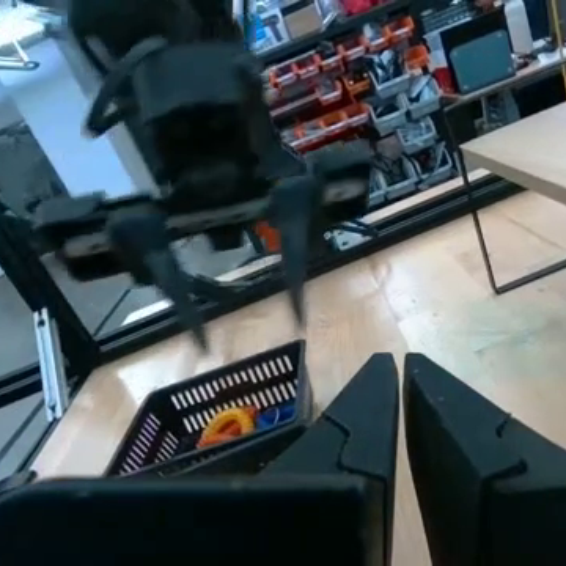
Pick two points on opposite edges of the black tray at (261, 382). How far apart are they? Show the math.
Real size ≈ 16.0 cm
Edge pixels: (109, 465), (310, 393)
Size in the image = √((310 − 109)² + (465 − 393)²) = 214 px
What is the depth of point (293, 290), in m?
0.270
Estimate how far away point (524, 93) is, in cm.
234.3
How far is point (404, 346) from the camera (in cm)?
47.3
